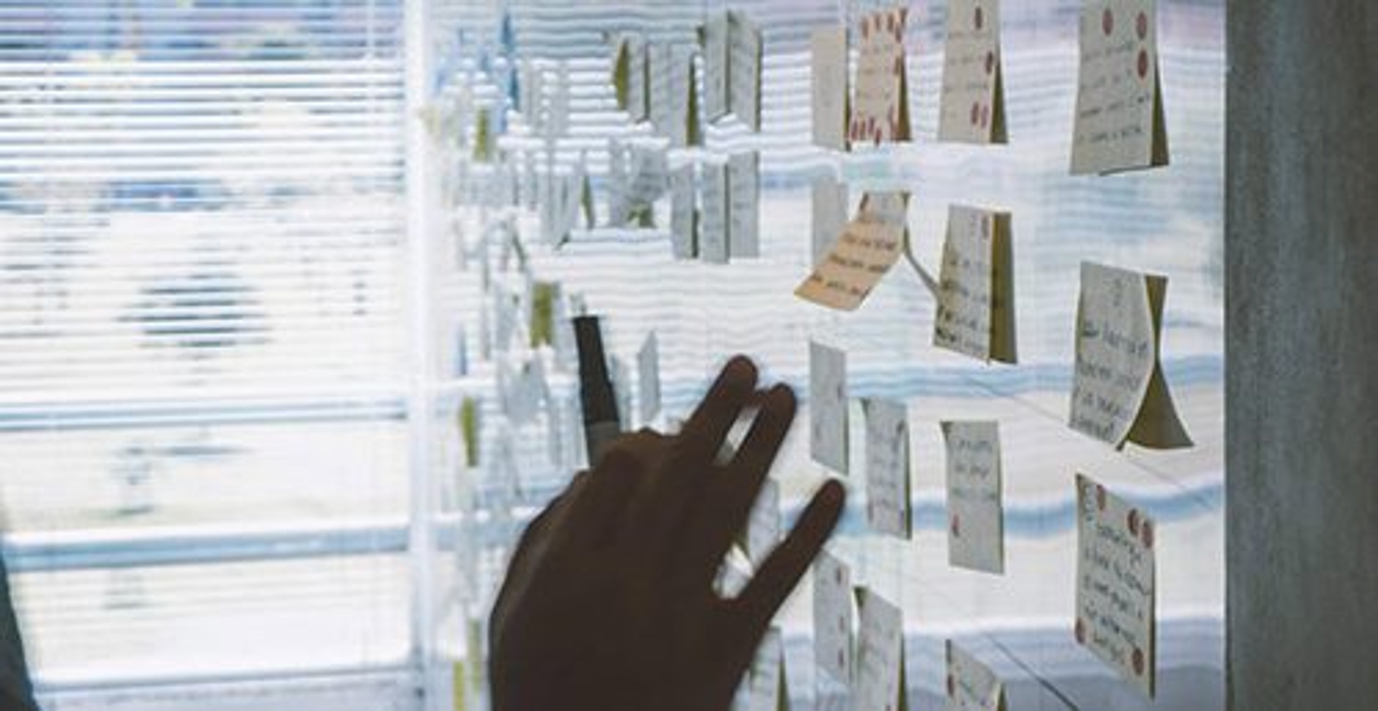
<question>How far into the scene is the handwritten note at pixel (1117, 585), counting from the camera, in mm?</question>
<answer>Approximately 1412 mm.</answer>
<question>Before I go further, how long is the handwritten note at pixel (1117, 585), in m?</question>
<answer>Approximately 0.08 m.</answer>
